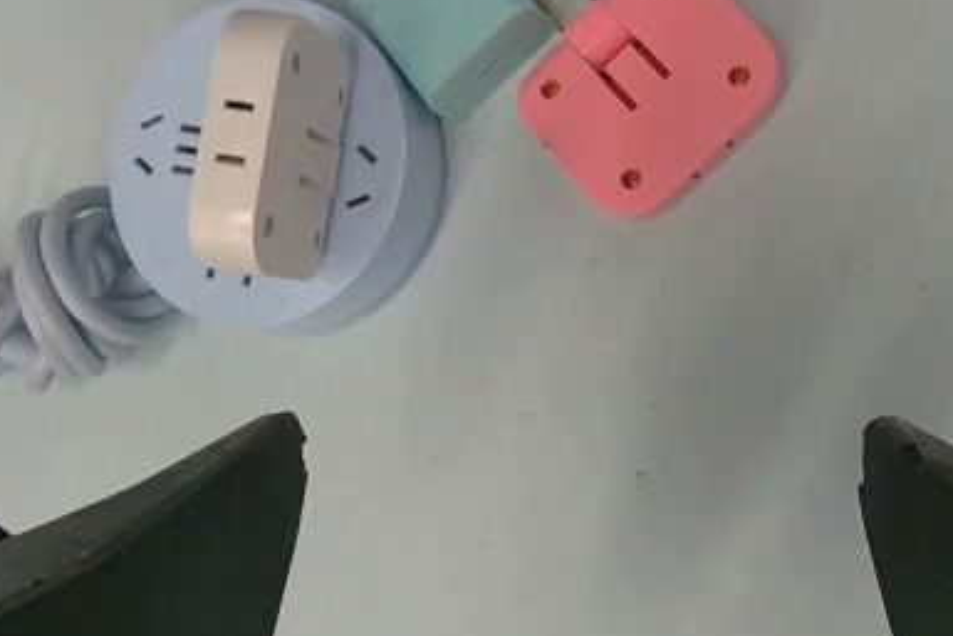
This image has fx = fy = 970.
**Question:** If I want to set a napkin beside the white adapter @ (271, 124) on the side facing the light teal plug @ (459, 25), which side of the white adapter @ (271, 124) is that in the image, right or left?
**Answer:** right

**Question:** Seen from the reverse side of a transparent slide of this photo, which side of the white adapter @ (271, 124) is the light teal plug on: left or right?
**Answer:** left

